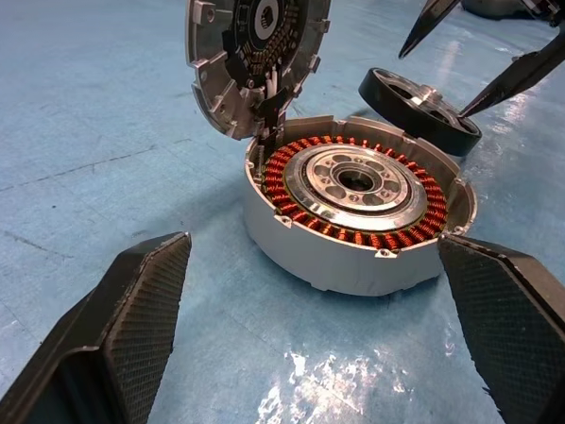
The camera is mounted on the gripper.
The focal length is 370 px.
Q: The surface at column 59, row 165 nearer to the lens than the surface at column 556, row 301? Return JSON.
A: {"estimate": false}
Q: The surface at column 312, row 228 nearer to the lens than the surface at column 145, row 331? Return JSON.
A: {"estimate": false}
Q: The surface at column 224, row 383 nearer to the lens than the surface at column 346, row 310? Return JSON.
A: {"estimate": true}
